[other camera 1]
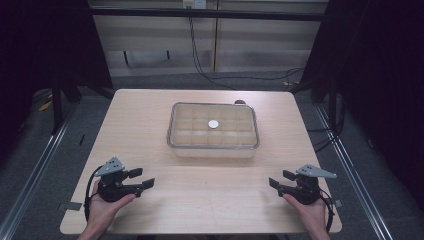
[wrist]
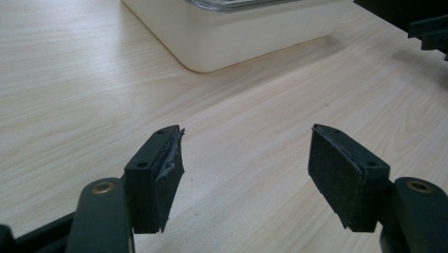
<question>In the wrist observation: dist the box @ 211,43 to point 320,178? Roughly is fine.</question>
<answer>Estimated: 16cm.</answer>
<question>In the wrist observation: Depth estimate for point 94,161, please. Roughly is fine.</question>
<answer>Looks like 16cm.</answer>
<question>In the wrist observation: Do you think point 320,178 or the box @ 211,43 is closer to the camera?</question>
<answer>Going with point 320,178.</answer>
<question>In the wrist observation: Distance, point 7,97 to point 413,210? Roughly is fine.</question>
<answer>It's about 24cm.</answer>
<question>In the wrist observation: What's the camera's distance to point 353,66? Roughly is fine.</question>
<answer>Close to 33cm.</answer>
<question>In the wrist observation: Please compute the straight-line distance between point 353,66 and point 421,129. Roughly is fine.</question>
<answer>Best guess: 12cm.</answer>
